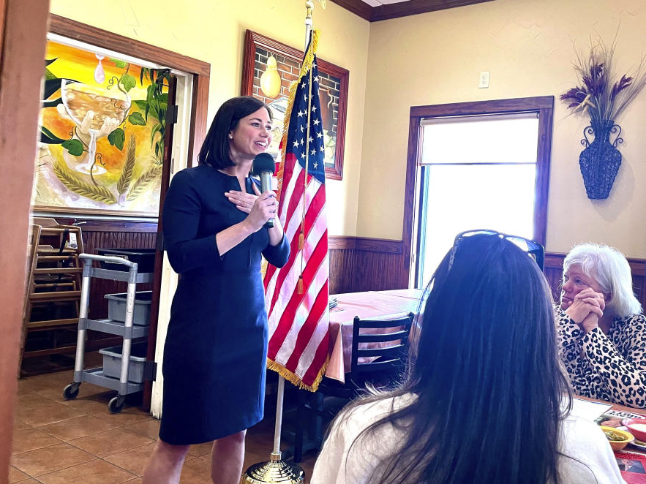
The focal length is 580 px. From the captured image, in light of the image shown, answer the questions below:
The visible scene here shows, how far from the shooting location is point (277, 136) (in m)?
4.34

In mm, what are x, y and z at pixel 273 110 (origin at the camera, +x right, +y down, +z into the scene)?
(-365, -979, 4330)

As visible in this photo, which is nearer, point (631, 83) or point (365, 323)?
point (365, 323)

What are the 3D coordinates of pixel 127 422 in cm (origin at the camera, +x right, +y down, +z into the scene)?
(-121, 111, 361)

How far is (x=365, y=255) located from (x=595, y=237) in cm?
200

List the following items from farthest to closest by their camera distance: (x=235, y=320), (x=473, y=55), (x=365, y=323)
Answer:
(x=473, y=55) → (x=365, y=323) → (x=235, y=320)

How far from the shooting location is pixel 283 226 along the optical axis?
2.92 m

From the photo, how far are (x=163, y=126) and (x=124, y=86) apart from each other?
0.51 m

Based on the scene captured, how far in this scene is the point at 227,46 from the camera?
4009 mm

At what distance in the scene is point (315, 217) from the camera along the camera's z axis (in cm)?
296

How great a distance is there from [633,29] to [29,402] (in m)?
4.86

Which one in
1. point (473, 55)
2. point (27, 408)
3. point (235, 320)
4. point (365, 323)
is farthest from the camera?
point (473, 55)

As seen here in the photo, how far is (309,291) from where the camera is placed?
112 inches

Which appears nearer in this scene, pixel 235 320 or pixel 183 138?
pixel 235 320

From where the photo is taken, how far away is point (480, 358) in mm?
854

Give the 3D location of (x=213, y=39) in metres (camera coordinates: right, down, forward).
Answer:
(-0.74, -1.37, 3.91)

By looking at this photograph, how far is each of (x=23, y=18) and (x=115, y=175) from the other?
5.13 m

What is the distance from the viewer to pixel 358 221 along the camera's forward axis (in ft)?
18.0

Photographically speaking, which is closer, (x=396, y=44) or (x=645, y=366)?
(x=645, y=366)

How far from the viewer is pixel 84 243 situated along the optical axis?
17.1 ft

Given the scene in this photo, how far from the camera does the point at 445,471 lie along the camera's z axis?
0.82 m

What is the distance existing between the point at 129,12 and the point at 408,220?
9.18 ft

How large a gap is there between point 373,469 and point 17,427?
10.3 feet
